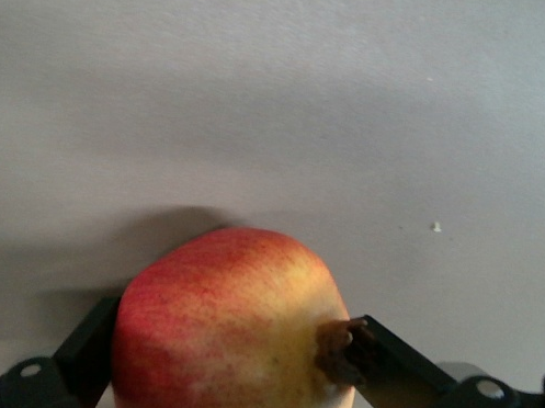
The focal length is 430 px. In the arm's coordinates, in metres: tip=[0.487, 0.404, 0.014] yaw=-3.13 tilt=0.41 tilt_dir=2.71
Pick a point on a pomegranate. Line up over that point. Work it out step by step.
Pomegranate: pixel (231, 323)
Going straight down, the gripper lands at: (242, 304)
Error right in the picture: about -0.016 m
Error up in the picture: about 0.024 m (measured parallel to the ground, though from here the point appears below the landing spot)
Picture right, in the arm's axes = (cos(yaw), sin(yaw)) = (cos(-3.13), sin(-3.13)) = (-1.000, -0.012)
Picture up, in the arm's axes = (-sin(yaw), cos(yaw)) = (0.012, -1.000)
Move = error right * picture right + error up * picture up = -0.016 * (-1.000, -0.012) + 0.024 * (0.012, -1.000) = (0.016, -0.024) m
New position = tip + move = (0.487, 0.404) + (0.016, -0.024) = (0.503, 0.380) m
Distance to move = sqrt(0.016^2 + (-0.024)^2) = 0.029 m
Lined up before the move (within 0.02 m)? 0.029 >= 0.02, so no
